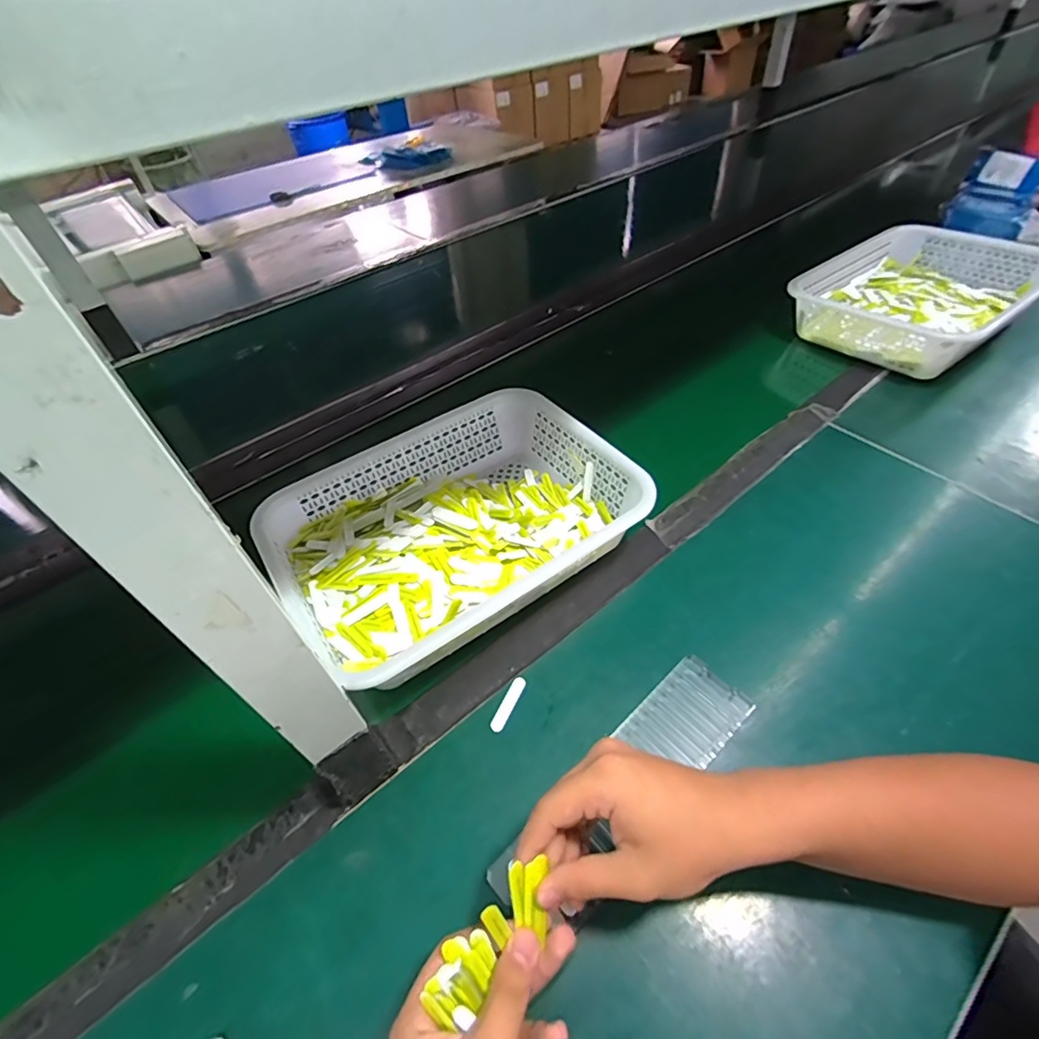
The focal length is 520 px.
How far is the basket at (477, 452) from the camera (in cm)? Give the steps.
Opposite edges: (294, 624), (601, 436)
Real span ~ 38.6 cm
Span in the image = sqrt((601 - 294)**2 + (624 - 436)**2) = 360 px
Distance from the camera = focal length * real span / span in the image = 520 * 38.6 / 360 = 55.8 cm
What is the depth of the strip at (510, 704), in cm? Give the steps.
Opposite edges: (522, 677), (493, 732)
Real span ~ 5.5 cm
Span in the image = sqrt((522 - 493)**2 + (732 - 677)**2) = 62 px
Distance from the camera = focal length * real span / span in the image = 520 * 5.5 / 62 = 46.1 cm
